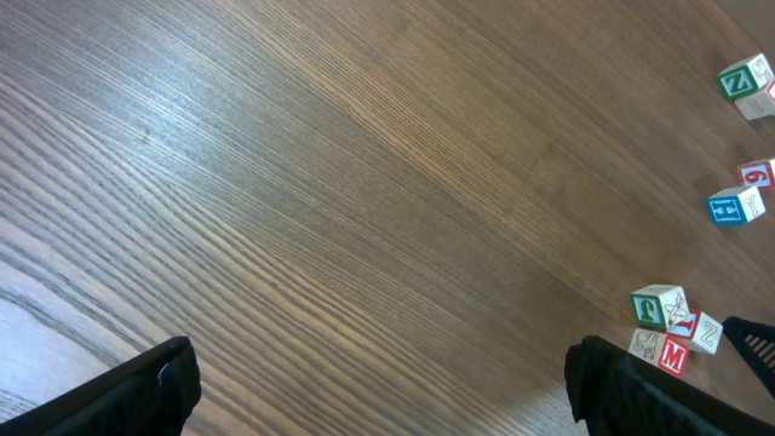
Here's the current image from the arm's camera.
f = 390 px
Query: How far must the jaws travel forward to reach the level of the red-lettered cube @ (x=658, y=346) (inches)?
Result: 7.3
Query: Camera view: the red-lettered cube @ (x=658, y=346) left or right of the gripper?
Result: right
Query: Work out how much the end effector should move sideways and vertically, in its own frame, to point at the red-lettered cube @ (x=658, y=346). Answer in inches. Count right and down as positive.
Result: (9.3, 7.0)
